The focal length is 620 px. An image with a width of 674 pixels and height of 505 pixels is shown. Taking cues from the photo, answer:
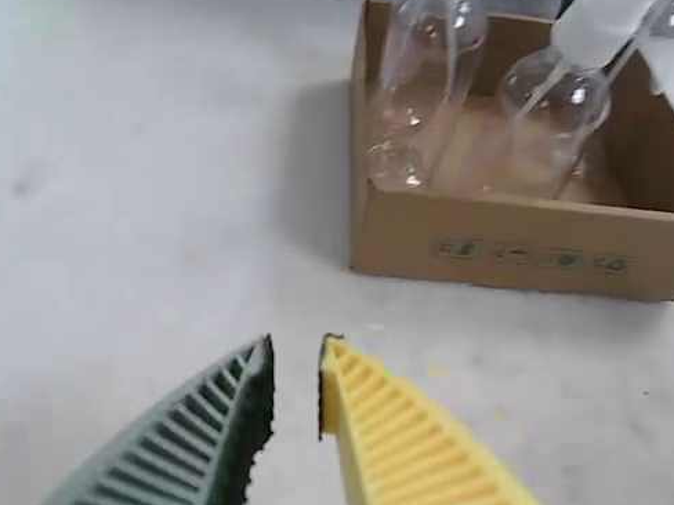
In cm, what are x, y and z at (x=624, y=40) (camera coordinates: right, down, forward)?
(9.6, -7.1, 20.8)

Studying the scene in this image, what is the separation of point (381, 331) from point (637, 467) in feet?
0.343

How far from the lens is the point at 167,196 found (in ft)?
0.954

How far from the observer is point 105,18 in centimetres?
37.9

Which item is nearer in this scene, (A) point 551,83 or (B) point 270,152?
(A) point 551,83

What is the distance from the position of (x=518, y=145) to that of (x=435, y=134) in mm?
53

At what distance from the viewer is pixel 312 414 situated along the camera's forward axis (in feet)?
0.755

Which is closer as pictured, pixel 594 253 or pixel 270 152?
pixel 594 253

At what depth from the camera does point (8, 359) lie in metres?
0.228

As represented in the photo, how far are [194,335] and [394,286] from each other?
3.46 inches

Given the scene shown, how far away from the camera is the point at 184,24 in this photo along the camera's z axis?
388 millimetres

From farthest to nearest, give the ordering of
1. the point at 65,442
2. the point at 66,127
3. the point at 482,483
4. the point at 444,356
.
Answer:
the point at 66,127, the point at 444,356, the point at 65,442, the point at 482,483

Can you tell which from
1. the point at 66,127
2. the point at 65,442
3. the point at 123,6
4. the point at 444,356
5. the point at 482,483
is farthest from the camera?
the point at 123,6

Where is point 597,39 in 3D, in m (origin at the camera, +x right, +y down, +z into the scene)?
(0.086, -0.071, 0.207)

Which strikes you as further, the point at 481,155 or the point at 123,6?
the point at 123,6

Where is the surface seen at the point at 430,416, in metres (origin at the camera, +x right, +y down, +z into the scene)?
(0.015, 0.027, 0.104)

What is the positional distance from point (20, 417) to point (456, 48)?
0.701 ft

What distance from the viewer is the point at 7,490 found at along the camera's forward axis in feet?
0.656

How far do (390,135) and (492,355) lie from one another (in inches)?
4.43

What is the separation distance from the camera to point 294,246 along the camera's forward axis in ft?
0.921

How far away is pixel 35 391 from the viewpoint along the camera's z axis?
22.2 centimetres

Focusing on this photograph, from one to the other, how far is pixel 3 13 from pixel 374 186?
28.1 centimetres

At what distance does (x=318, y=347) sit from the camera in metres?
0.249
